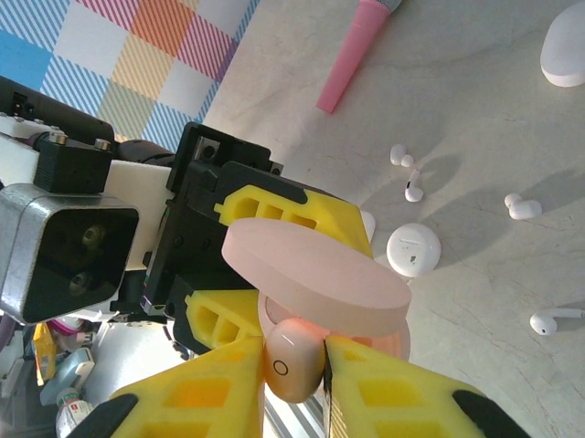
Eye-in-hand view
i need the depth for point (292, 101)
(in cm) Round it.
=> About 52 cm from the camera.
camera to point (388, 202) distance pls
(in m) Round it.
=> Point (388, 202) sits about 0.37 m away.
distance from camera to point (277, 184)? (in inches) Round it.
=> 5 in, roughly.
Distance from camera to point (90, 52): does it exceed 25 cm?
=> yep
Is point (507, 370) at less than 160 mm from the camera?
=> nope
